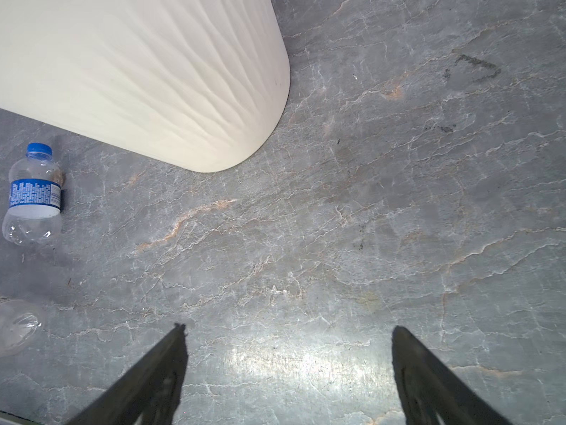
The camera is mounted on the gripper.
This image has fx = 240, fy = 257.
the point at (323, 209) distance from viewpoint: 27.1 cm
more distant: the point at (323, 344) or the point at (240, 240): the point at (240, 240)
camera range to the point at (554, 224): 20.3 cm
